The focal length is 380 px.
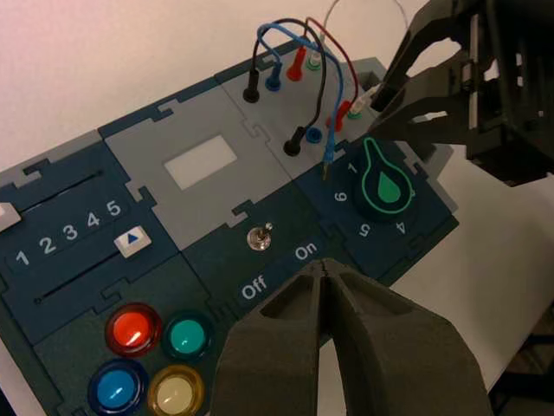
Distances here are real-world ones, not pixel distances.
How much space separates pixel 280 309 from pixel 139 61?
1.246 ft

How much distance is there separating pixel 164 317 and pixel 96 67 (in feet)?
0.912

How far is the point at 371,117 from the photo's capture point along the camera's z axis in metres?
0.325

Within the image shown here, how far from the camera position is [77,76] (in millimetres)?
379

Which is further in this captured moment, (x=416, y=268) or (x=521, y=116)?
(x=416, y=268)

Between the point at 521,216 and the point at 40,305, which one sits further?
the point at 521,216

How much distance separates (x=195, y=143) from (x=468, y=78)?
191 millimetres

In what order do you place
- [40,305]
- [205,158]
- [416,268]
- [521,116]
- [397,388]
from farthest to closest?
[416,268]
[205,158]
[40,305]
[521,116]
[397,388]

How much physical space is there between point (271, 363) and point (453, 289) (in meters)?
0.357

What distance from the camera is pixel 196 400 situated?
0.742 ft

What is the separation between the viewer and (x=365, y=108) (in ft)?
1.072

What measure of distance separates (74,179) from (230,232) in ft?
0.365

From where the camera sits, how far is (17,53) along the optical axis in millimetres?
376

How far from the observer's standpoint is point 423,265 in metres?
0.377

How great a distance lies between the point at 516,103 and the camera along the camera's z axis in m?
0.146

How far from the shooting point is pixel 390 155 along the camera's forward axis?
0.316 m

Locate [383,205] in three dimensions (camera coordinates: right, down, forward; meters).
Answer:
(0.080, -0.002, 0.276)

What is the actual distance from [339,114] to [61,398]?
0.876 feet

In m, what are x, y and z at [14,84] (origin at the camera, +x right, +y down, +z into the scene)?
(-0.246, -0.116, 0.365)

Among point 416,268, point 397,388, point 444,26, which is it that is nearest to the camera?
point 397,388

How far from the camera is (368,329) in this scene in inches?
3.26

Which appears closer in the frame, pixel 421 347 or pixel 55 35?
pixel 421 347

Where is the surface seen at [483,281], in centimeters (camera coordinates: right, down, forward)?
(21.9, 7.8, 38.3)
